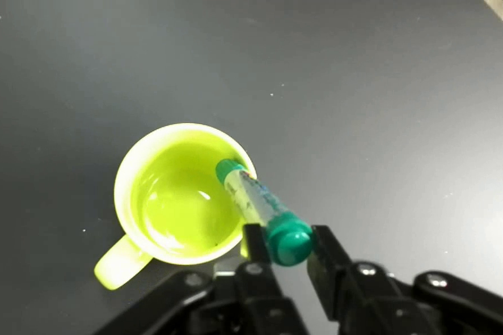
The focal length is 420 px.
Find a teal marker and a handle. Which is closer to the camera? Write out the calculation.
Teal marker: pixel (288, 231), depth ≈ 16.0 cm
Handle: pixel (124, 259), depth ≈ 25.3 cm
Comparison: 16.0 < 25.3
Closer: teal marker
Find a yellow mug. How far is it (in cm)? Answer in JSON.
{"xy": [180, 219], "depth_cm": 33.4}
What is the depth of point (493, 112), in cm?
36.6
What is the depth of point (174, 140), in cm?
26.2
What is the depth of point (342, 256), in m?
0.140
